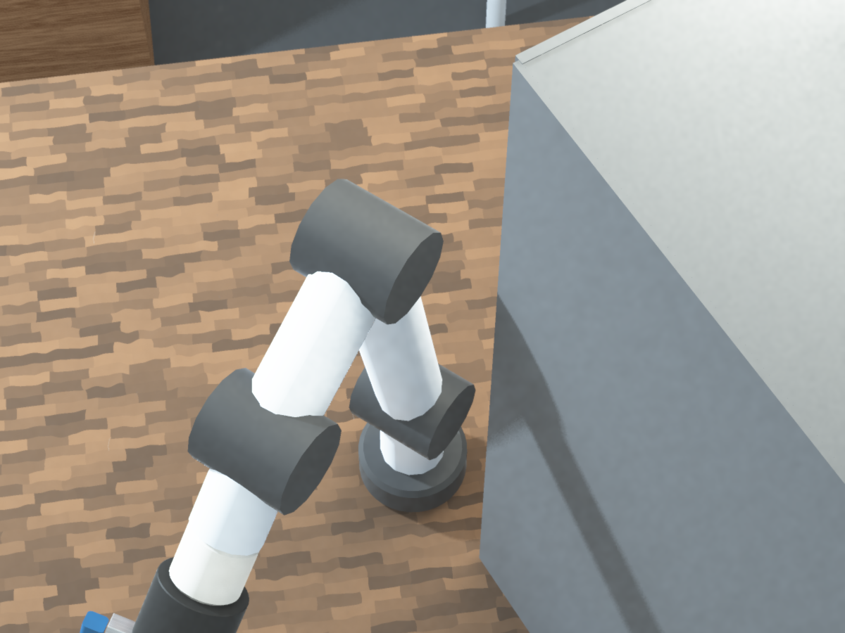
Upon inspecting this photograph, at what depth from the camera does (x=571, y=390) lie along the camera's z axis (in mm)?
1154

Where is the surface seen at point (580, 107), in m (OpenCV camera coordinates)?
(0.078, -0.103, 0.981)

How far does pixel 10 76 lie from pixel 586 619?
5.570 feet

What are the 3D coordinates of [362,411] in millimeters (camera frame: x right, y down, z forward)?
(-45, 71, 1474)

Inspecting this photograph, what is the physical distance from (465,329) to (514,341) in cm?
44.1

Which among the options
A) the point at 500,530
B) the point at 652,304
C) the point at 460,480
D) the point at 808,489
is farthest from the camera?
the point at 460,480

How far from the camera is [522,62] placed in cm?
99.4

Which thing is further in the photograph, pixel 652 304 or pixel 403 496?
pixel 403 496

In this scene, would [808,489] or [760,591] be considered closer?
[808,489]

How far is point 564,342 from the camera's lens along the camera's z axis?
112.5cm

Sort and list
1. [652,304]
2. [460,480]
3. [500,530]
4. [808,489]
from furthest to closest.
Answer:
[460,480] → [500,530] → [652,304] → [808,489]

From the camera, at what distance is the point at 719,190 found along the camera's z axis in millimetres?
956

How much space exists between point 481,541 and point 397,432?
4.65 inches

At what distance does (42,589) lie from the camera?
60.29 inches

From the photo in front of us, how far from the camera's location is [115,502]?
1568 mm

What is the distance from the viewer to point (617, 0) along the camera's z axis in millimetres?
2987

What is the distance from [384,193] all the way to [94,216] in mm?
250

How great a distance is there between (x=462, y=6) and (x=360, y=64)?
1.23 metres

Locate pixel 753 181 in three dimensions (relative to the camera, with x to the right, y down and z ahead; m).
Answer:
(0.160, -0.065, 0.959)

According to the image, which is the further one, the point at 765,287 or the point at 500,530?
the point at 500,530

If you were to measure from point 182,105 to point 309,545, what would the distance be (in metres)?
0.44

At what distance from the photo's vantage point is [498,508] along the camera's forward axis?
142.4cm

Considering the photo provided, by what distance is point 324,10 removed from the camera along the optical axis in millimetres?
2977
